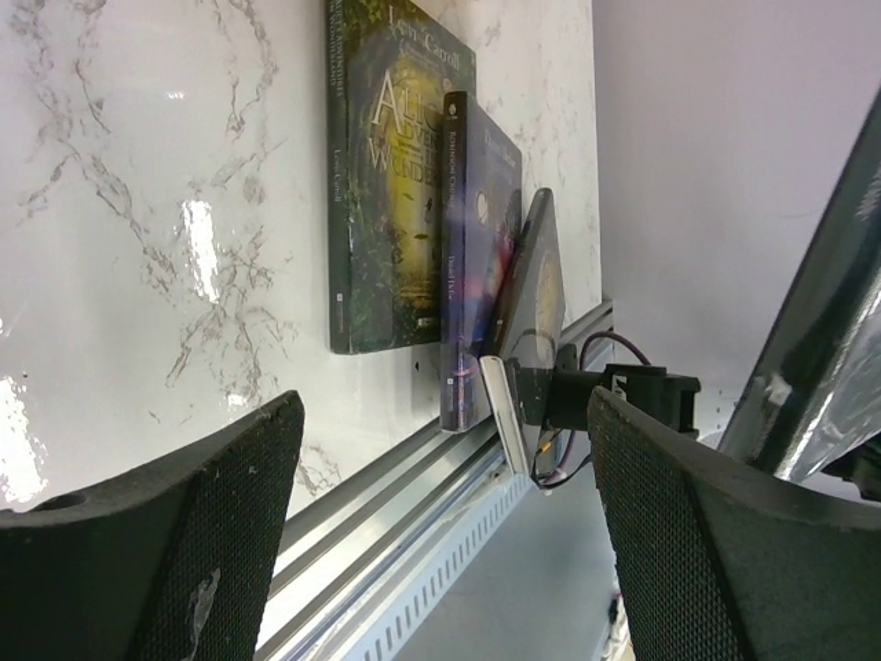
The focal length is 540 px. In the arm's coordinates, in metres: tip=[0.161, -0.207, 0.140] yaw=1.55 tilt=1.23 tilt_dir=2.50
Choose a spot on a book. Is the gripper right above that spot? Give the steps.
Book: at (482, 161)
Where the gripper would land: (160, 377)
Offset right in the image ≈ 0.197 m
Offset up in the image ≈ 0.132 m
Image right, in the arm's axes = (cos(yaw), sin(yaw)) = (cos(1.55), sin(1.55)) = (0.021, 1.000)
Image up, in the arm's axes = (-sin(yaw), cos(yaw)) = (-1.000, 0.021)
Move = offset right × image right + offset up × image up = 0.197 × (0.021, 1.000) + 0.132 × (-1.000, 0.021) = (-0.128, 0.200) m
Target = tip + move = (0.161, -0.207) + (-0.128, 0.200) = (0.033, -0.007) m
Length of the move = √((-0.128)² + 0.200²) = 0.237 m
Lined up (within 0.02 m)? 0.237 ≥ 0.02, so no
